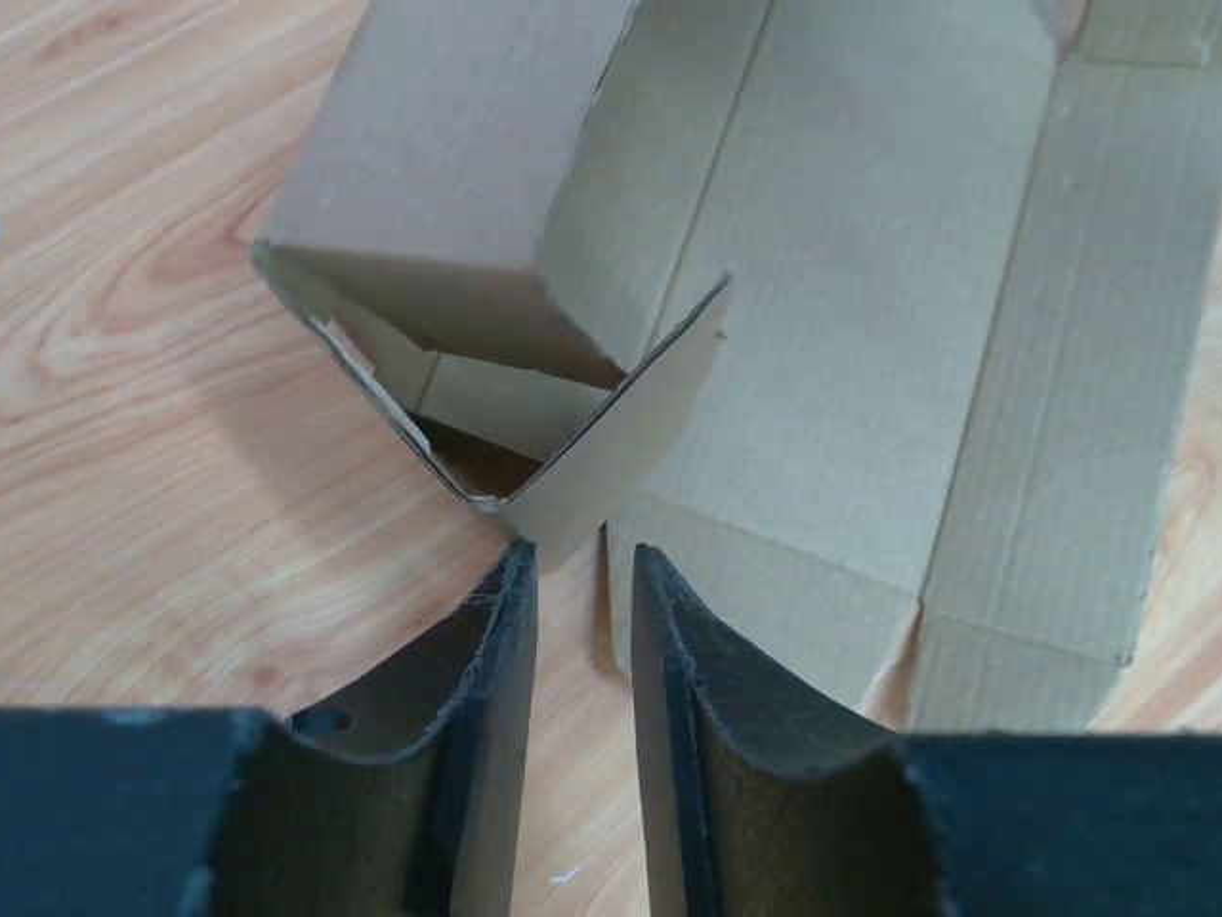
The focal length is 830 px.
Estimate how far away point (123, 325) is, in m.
0.202
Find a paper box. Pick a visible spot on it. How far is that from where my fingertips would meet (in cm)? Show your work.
Where the fingertips would meet: at (581, 563), depth ≈ 14.9 cm
Paper box: at (959, 209), depth ≈ 24.0 cm
Ahead = object depth − fingertip depth = 24.0 − 14.9 = 9.1 cm
Right of the fingertips ≈ 10.9 cm
Down from the fingertips ≈ -9.2 cm
Distance = √(ahead² + right² + down²) = √(9.1² + 10.9² + (-9.2)²) = 16.9 cm
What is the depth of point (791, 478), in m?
0.219
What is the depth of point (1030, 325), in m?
0.235
